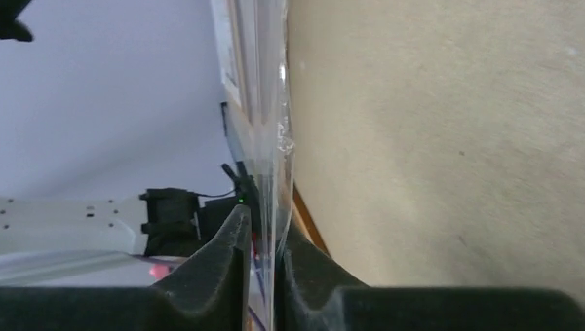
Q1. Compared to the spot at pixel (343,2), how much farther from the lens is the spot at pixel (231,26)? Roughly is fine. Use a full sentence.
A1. The extra depth of the spot at pixel (231,26) over the spot at pixel (343,2) is 29 centimeters.

